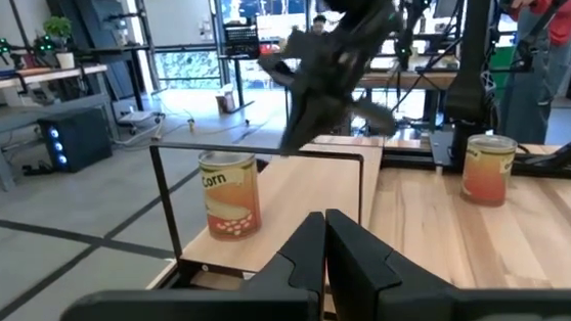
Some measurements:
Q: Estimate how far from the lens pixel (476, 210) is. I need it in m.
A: About 0.508 meters.
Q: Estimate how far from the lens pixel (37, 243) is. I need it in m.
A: About 1.928 meters.
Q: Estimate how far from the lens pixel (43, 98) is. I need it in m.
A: About 3.380 meters.
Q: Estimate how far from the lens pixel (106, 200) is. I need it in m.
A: About 2.391 meters.
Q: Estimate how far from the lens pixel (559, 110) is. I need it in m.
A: About 3.527 meters.
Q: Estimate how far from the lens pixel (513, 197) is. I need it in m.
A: About 0.534 meters.
